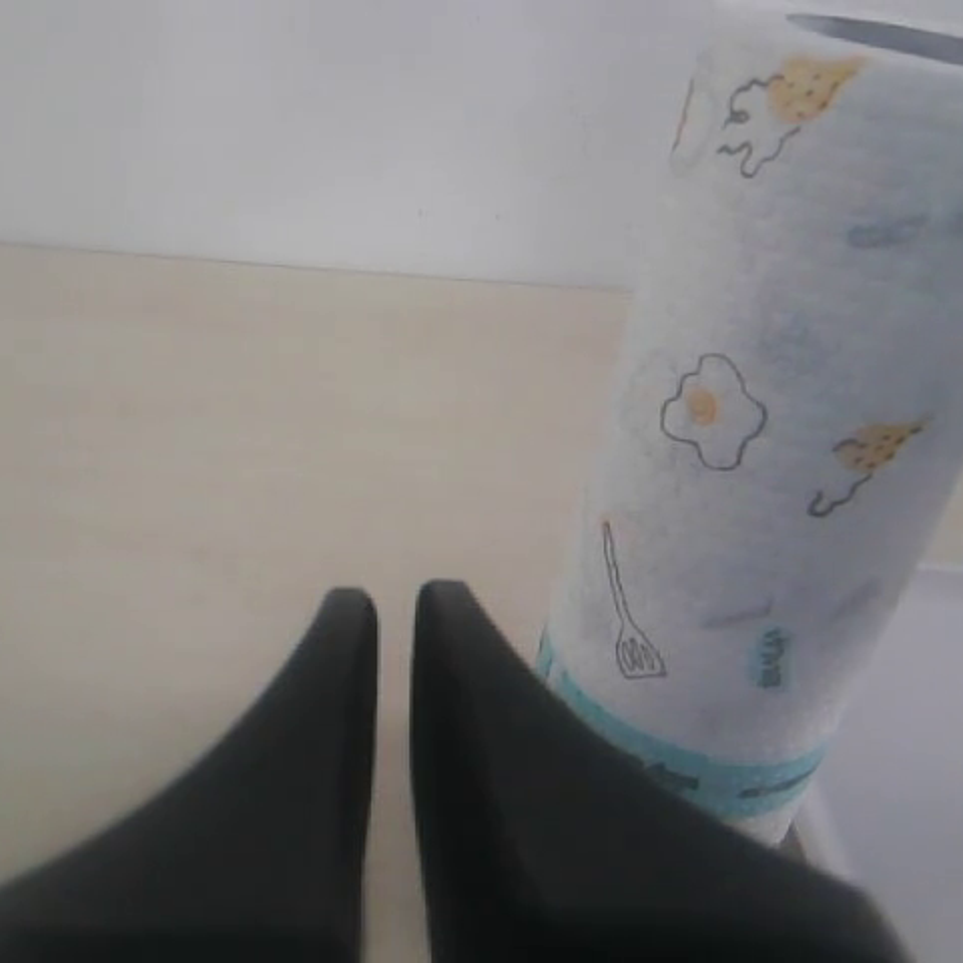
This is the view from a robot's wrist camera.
Q: I need the approach-axis distance from the fingertips to the towel roll. (Unit: cm) Answer in JSON.
A: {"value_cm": 8.8}
Q: How much further along its pointing direction must the tool tip go to reach the level of the tray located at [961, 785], in cm? Answer in JSON.
A: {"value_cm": 17.6}
Q: For the fingers to point straight at the tray, how much horizontal and vertical travel is needed, in cm? Answer in JSON. Positive means right and down.
A: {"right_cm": 19.2, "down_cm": 15.9}
Q: Compute the lateral displacement of the towel roll from the center of the fingertips. (Unit: cm) Answer in JSON. Count right as positive.
A: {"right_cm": 7.7}
